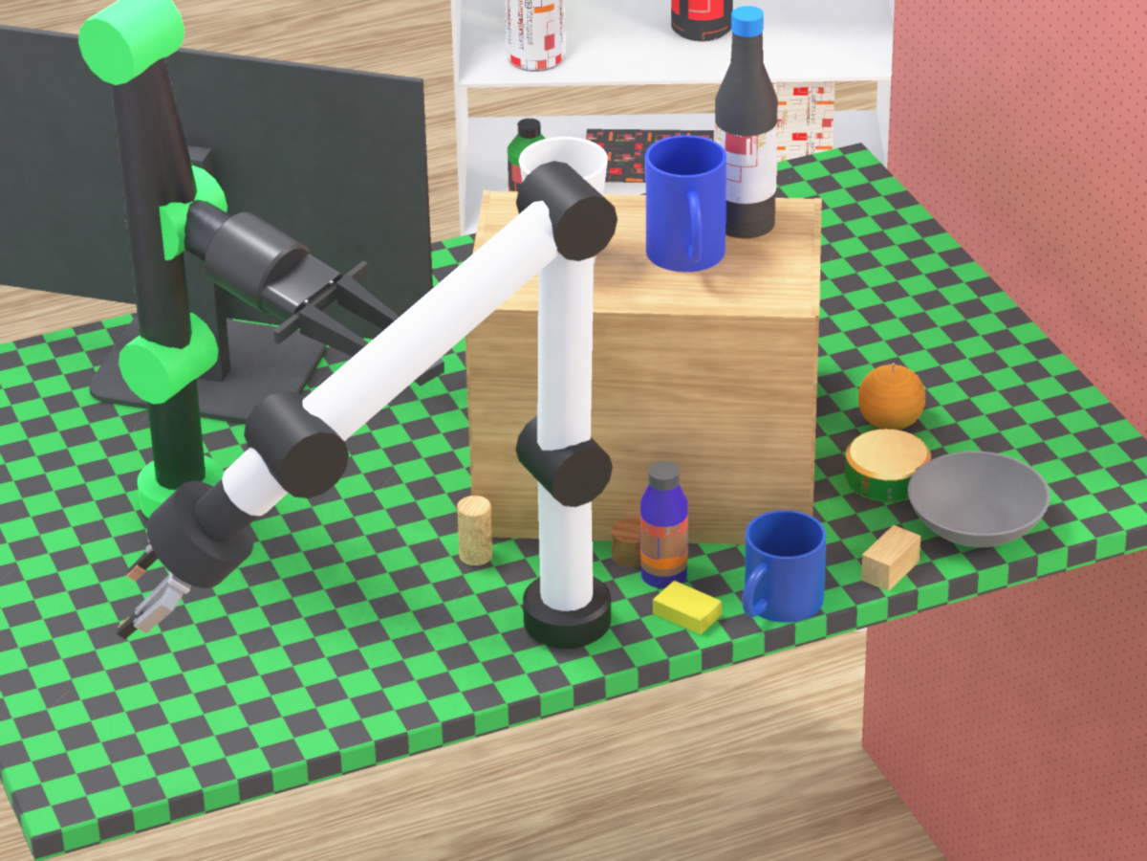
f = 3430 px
Tell me the distance from the viewpoint to the bottle at (747, 129). In m, please.
3.26 m
Could you tell me how long the block at (891, 558) is in the real world (m)?
0.07 m
Find the true width of the block at (891, 558). In m, please.
0.04 m
